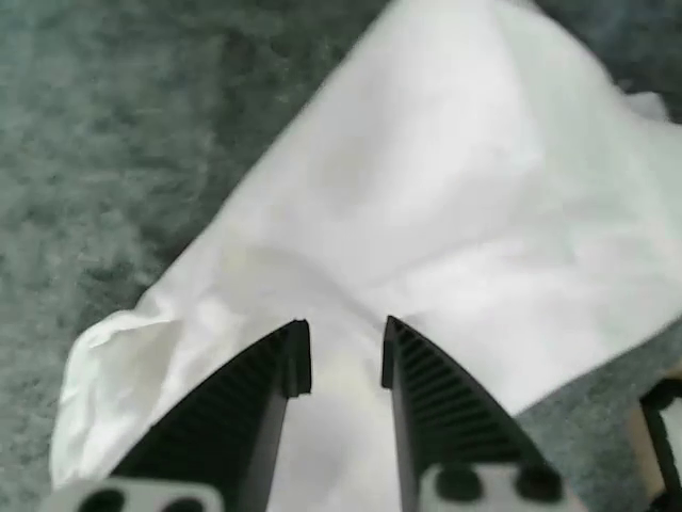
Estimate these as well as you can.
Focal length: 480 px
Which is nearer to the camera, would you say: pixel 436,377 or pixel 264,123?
Pixel 436,377
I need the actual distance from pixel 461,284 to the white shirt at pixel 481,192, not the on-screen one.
31 mm
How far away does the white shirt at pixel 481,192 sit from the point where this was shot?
153 mm
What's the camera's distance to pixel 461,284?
162 mm
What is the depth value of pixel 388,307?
163 mm
